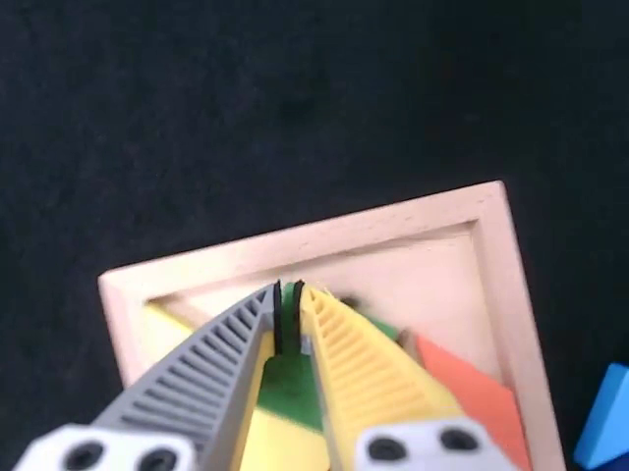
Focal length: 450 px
camera range to the spot at pixel (195, 236): 5.3 inches
depth reading for the spot at pixel (133, 49): 5.2 inches
Distance (the spot at pixel (364, 291), the spot at pixel (448, 444)): 2.6 inches
the spot at pixel (364, 291) vs the spot at pixel (448, 444) depth delta: 2.5 inches
estimated depth of the spot at pixel (82, 99): 5.2 inches
